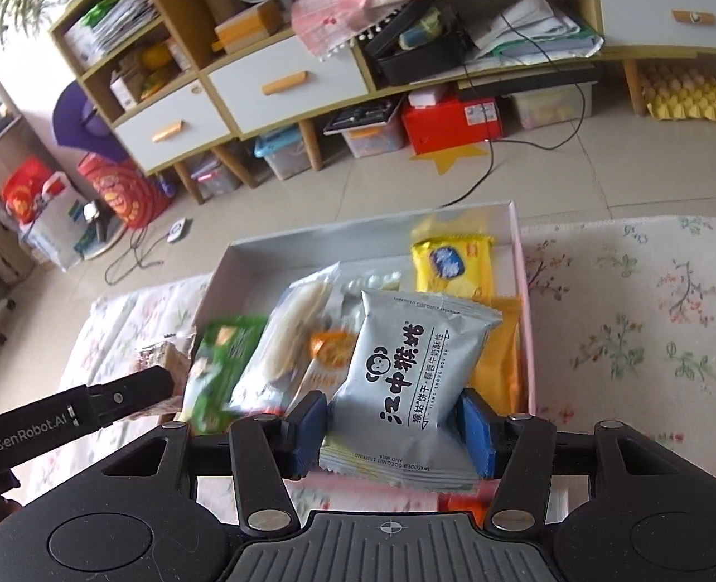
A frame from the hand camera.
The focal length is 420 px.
What's the range from the camera to the spot at (x=389, y=68)?
A. 158.1 cm
B. 81.6 cm
C. 42.1 cm
D. 21.7 cm
=> B
Please determine whether the spot at (x=580, y=241) is closer to the camera than the spot at (x=706, y=373).
A. Yes
B. No
=> B
Say the depth of the spot at (x=243, y=450).
A. 8.0 cm
B. 13.7 cm
=> A
